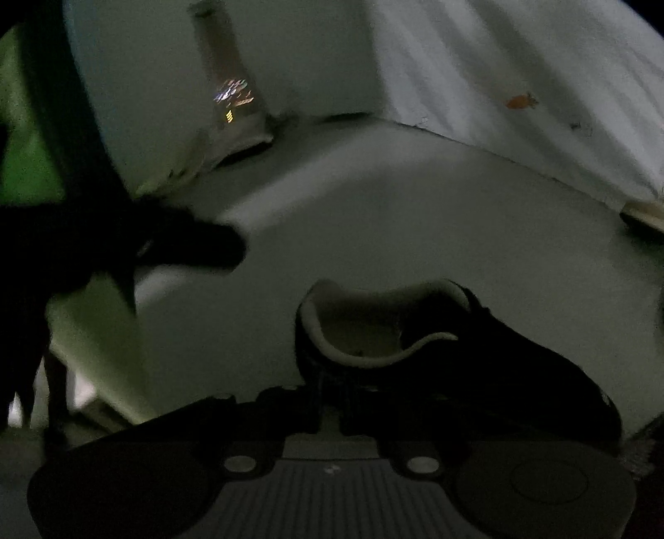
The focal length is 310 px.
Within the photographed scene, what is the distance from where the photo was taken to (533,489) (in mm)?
44

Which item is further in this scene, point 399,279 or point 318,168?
point 318,168

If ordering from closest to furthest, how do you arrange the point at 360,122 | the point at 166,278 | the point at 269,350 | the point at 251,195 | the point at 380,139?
the point at 269,350, the point at 166,278, the point at 251,195, the point at 380,139, the point at 360,122

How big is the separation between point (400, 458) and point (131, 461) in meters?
0.062

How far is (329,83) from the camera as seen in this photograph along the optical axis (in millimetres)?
761

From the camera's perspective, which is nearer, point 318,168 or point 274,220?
point 274,220

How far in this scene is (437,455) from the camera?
0.198 ft

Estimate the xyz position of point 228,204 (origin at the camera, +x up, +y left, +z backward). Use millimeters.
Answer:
(152, 185, -499)

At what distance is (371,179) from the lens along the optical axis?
0.487 metres

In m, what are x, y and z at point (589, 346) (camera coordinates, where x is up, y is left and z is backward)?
(-0.053, -0.245, -0.220)

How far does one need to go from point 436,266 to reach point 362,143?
420 millimetres

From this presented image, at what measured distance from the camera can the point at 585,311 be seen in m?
0.247

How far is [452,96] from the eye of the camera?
52.9cm

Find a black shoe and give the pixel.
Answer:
(477, 356)

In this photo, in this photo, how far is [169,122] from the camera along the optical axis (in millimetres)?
637

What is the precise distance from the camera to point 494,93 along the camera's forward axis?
0.449 metres

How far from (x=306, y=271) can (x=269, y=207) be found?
0.179 metres

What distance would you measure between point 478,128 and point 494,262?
15.41 inches
